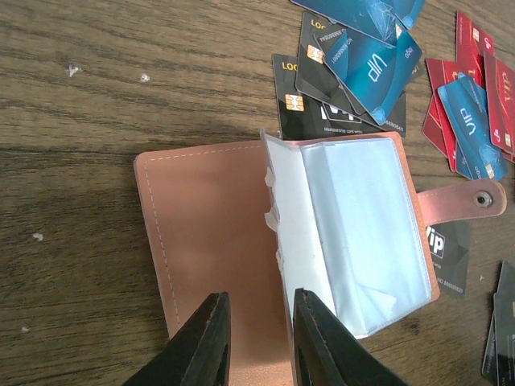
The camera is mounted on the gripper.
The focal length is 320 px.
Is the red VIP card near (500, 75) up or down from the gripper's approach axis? Go up.
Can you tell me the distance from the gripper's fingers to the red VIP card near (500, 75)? That's about 31.1 centimeters.
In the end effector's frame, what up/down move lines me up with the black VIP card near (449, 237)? Move the gripper 4.3 centimeters down.
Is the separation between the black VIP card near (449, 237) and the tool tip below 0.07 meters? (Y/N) N
